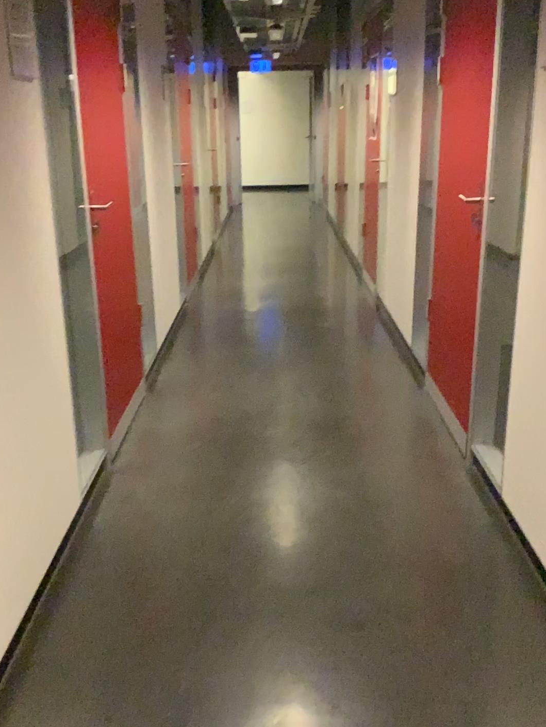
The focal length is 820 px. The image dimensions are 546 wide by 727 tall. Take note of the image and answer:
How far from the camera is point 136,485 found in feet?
10.6

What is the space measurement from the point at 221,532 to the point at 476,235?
5.31 ft

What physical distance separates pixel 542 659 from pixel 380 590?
20.5 inches

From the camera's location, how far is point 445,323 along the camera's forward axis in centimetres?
374

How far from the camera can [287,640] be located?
225 centimetres

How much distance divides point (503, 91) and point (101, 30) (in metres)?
1.66

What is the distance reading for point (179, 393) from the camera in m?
4.31

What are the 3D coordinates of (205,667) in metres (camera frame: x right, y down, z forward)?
(-0.18, 0.80, 2.14)

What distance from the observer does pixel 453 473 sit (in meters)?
3.27

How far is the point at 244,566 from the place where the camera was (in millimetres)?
2631

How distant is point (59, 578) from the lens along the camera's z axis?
2.57 m

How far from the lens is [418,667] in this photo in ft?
6.98

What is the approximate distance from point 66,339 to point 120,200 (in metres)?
1.04

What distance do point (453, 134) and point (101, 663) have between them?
257cm

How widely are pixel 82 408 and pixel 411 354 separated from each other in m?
2.09

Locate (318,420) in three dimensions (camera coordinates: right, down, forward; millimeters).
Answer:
(215, 270, 3903)

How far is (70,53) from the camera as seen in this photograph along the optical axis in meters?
2.93

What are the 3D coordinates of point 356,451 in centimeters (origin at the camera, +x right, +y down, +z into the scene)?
(36, 38, 353)
